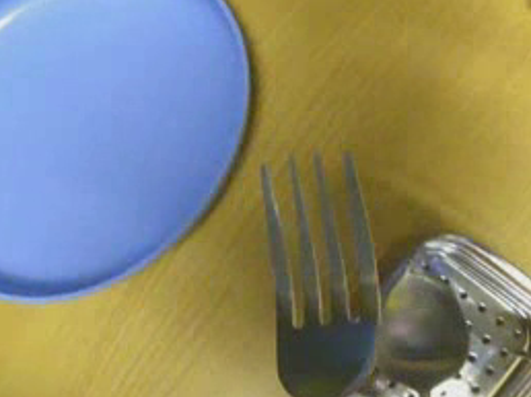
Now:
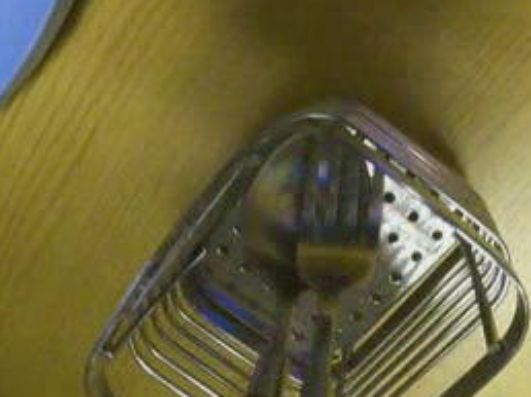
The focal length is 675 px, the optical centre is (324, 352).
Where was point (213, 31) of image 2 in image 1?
[331, 203]
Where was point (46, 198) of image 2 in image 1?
[188, 331]
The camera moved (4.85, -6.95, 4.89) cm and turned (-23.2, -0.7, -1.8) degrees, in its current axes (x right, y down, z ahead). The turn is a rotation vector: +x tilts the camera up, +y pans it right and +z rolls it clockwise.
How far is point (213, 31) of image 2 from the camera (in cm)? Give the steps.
Same point in image 1: (331, 203)
Lens distortion: too large to triangulate
Depth by eye ≈ 20.2 cm
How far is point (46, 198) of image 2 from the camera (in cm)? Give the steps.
Same point in image 1: (188, 331)
Lens distortion: too large to triangulate
Depth by eye ≈ 23.8 cm
